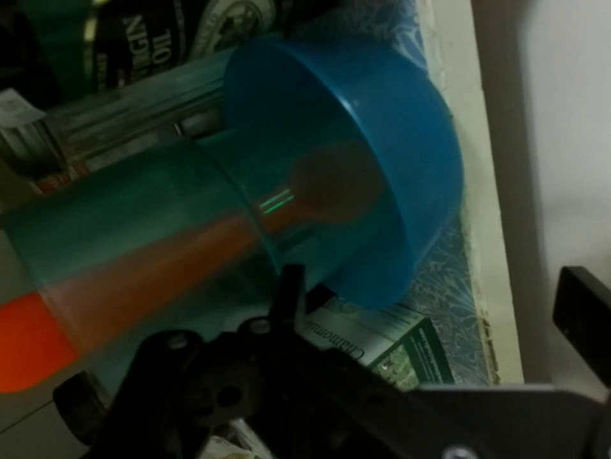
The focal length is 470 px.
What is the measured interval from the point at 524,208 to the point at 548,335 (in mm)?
109

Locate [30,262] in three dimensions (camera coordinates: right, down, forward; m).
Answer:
(-0.079, 0.010, 0.141)

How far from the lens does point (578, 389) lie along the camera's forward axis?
1.124 ft

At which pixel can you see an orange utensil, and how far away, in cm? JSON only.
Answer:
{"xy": [12, 344], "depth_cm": 14.0}

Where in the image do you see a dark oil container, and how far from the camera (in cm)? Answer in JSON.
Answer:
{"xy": [139, 44], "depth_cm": 14.6}

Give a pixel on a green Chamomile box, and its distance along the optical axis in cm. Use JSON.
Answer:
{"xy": [375, 344], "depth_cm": 24.9}

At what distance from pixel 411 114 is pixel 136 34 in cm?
9.3

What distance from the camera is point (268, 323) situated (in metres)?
0.118

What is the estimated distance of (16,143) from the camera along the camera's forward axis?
18.4 centimetres

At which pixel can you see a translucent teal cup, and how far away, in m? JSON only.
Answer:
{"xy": [139, 172], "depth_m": 0.162}

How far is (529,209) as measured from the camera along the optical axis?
295mm

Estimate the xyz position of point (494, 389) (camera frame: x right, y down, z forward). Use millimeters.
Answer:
(39, 33, 94)

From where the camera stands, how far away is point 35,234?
0.476ft

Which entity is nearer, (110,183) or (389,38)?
(110,183)

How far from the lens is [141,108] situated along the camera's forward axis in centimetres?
20.7

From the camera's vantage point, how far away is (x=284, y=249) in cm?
17.4

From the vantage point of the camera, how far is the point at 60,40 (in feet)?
0.431

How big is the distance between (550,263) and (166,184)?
25.7cm

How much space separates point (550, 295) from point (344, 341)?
0.530 ft

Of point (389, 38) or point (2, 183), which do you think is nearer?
point (389, 38)

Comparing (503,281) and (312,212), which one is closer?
(312,212)

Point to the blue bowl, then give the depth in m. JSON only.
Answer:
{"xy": [419, 139], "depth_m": 0.167}
